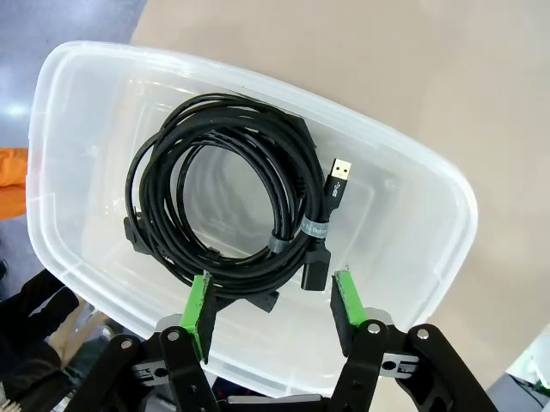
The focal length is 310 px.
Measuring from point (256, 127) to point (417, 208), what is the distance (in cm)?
16.5

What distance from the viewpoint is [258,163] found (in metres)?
0.221

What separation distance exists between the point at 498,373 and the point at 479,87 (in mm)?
365

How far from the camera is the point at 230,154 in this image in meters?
0.279

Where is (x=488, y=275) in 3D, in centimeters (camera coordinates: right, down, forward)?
(22.8, 6.9, 27.1)

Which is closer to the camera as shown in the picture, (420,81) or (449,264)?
(449,264)

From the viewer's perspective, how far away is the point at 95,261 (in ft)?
0.905

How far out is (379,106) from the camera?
249mm

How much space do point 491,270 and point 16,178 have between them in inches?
58.82

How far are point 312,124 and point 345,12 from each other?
10.8 centimetres

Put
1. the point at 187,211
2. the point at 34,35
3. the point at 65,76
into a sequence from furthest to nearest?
the point at 34,35 > the point at 187,211 > the point at 65,76

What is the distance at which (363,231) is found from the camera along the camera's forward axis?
0.281 m

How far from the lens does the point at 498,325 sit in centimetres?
28.5

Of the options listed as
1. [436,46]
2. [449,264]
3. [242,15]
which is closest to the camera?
[449,264]

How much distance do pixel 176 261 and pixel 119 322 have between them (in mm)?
77

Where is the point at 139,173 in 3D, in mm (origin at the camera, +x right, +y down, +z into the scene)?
(-135, -38, 293)

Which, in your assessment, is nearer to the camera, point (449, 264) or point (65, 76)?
point (449, 264)

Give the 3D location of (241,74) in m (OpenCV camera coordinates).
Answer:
(-0.018, -0.075, 0.158)

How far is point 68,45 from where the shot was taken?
17.0cm

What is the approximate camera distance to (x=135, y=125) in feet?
0.948

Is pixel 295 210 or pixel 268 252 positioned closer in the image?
pixel 295 210

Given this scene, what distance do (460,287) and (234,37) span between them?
0.337 m

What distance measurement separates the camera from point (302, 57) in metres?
0.249
